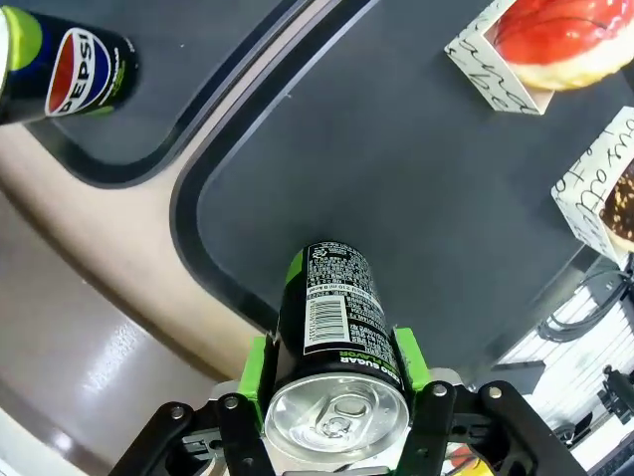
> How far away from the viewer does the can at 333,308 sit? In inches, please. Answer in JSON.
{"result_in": 5.4}
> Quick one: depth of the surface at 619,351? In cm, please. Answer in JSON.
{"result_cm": 48.6}
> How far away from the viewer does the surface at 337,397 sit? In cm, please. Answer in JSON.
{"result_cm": 10.4}
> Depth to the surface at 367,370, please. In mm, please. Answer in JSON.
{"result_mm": 105}
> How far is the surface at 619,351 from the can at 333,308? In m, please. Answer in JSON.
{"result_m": 0.692}
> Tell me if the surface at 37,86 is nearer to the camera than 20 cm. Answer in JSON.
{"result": true}
